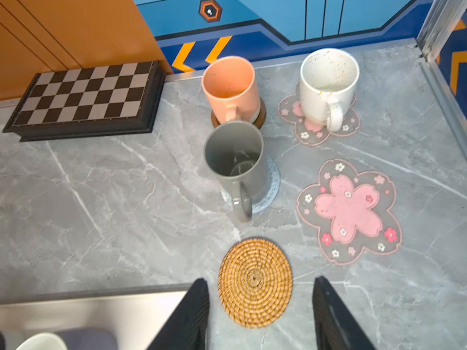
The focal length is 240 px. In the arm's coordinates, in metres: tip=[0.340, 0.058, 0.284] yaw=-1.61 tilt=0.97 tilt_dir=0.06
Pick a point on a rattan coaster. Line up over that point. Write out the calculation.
Rattan coaster: at (255, 272)
Going straight down, the gripper lands at: (287, 291)
Error right in the picture ≈ -0.045 m
Error up in the picture ≈ 0.022 m
Picture right, in the arm's axes = (cos(yaw), sin(yaw)) = (cos(-1.61), sin(-1.61)) = (-0.039, -0.999)
Picture up, in the arm's axes = (-sin(yaw), cos(yaw)) = (0.999, -0.039)
Move = error right · picture right + error up · picture up = -0.045 · (-0.039, -0.999) + 0.022 · (0.999, -0.039) = (0.024, 0.044) m
Target = tip + move = (0.340, 0.058) + (0.024, 0.044) = (0.364, 0.102) m
Distance to move = √(0.024² + 0.044²) = 0.050 m
Lined up already (within 0.02 m)? 0.050 ≥ 0.02, so no
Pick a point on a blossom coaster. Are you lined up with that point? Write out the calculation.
Blossom coaster: at (344, 205)
Going straight down, the gripper lands at: (287, 291)
Error right in the picture ≈ 0.096 m
Error up in the picture ≈ 0.110 m
Picture right, in the arm's axes = (cos(yaw), sin(yaw)) = (cos(-1.61), sin(-1.61)) = (-0.039, -0.999)
Picture up, in the arm's axes = (-sin(yaw), cos(yaw)) = (0.999, -0.039)
Move = error right · picture right + error up · picture up = 0.096 · (-0.039, -0.999) + 0.110 · (0.999, -0.039) = (0.106, -0.100) m
Target = tip + move = (0.340, 0.058) + (0.106, -0.100) = (0.446, -0.042) m
Distance to move = √(0.106² + (-0.100)²) = 0.146 m
Lined up (within 0.02 m)? 0.146 ≥ 0.02, so no
